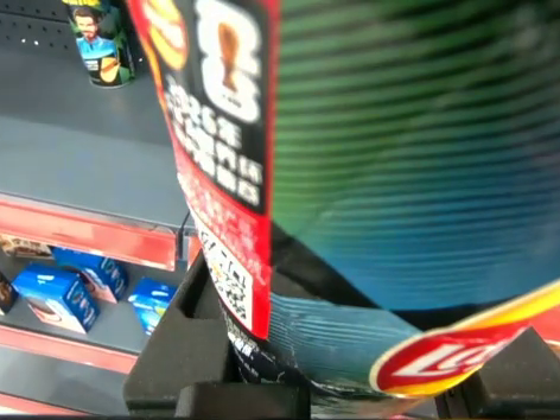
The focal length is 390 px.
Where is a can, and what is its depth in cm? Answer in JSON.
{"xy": [96, 45], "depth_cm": 51.1}
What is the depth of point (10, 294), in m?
0.72
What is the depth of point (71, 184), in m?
0.43
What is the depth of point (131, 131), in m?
0.48
